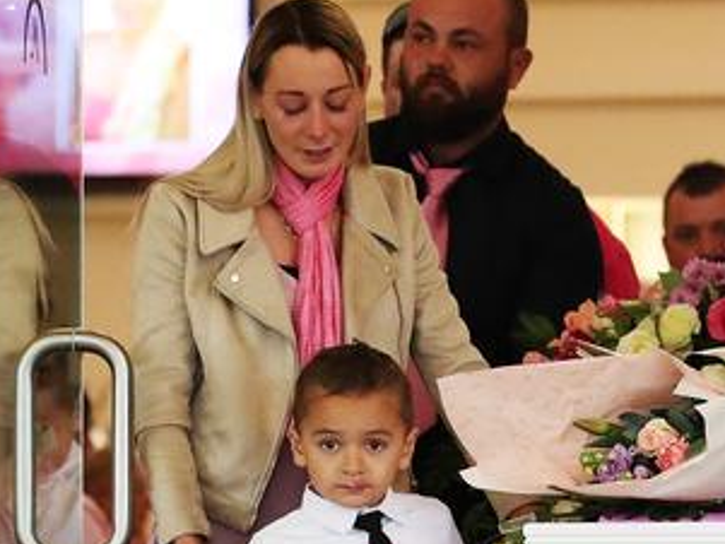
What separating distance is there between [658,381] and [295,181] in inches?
62.1

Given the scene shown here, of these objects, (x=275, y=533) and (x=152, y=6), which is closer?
(x=275, y=533)

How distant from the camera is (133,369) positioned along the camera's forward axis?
28.3 ft

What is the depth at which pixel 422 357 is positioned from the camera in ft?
31.9

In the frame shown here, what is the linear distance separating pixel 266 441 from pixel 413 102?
2315 mm

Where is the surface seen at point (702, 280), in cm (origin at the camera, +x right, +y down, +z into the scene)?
(54, 1, 884)

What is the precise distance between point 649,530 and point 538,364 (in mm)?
522

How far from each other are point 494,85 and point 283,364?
220cm

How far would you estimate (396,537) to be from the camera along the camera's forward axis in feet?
28.0

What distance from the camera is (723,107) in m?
13.8

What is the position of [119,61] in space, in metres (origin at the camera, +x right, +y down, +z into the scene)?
(-0.62, -0.54, 14.40)

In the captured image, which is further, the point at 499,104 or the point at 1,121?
the point at 499,104

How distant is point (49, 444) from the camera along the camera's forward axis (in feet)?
26.1

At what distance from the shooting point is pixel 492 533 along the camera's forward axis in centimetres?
931

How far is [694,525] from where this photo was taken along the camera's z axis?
7867 millimetres

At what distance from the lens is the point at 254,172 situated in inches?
379

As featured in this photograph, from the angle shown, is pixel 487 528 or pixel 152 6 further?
pixel 152 6

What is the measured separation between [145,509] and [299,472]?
14.5 feet

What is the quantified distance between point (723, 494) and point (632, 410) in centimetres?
34

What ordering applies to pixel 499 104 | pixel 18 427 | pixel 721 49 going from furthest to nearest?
pixel 721 49 → pixel 499 104 → pixel 18 427

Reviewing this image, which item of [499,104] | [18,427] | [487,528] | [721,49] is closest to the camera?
[18,427]

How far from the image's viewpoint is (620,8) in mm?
14037

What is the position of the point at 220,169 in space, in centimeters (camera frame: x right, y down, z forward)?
(-24, -18, 965)
